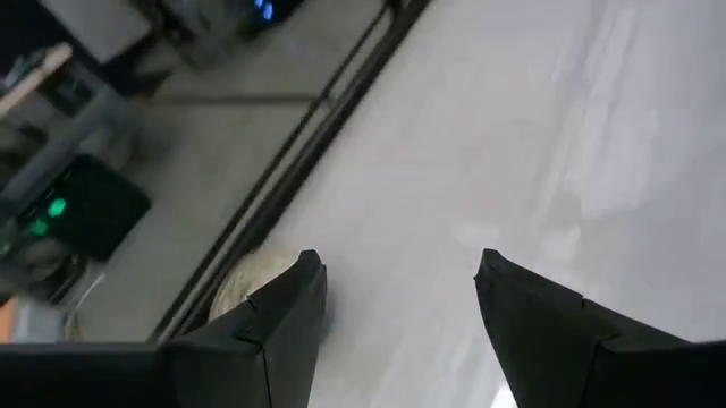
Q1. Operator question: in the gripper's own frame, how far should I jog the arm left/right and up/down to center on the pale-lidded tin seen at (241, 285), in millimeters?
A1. Move the gripper 135mm to the left and 141mm down.

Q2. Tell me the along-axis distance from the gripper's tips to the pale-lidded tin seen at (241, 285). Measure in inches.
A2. 8.6in.

